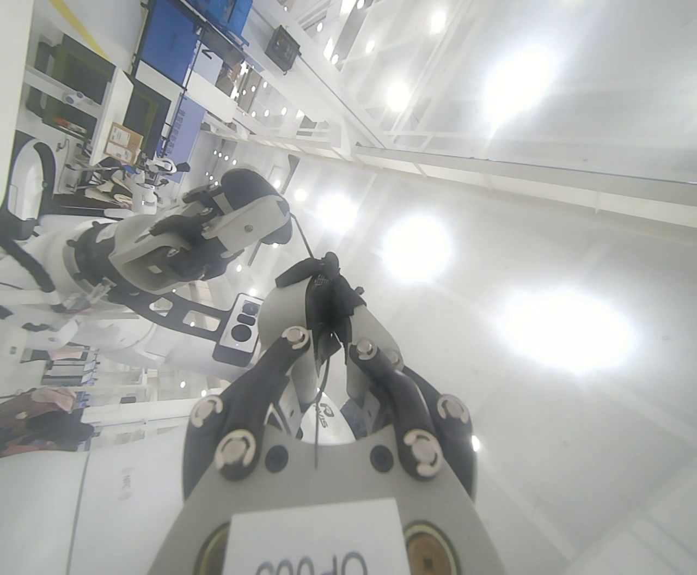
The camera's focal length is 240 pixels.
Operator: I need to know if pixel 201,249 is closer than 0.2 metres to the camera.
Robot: Yes.
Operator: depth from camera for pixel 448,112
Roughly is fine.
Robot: 3.3 metres.
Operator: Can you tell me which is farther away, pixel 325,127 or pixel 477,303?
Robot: Pixel 325,127.
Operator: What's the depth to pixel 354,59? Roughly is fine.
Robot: 4.7 metres.
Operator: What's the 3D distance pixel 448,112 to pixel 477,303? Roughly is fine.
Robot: 2.6 metres.
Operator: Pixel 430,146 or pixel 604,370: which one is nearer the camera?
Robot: Pixel 604,370.
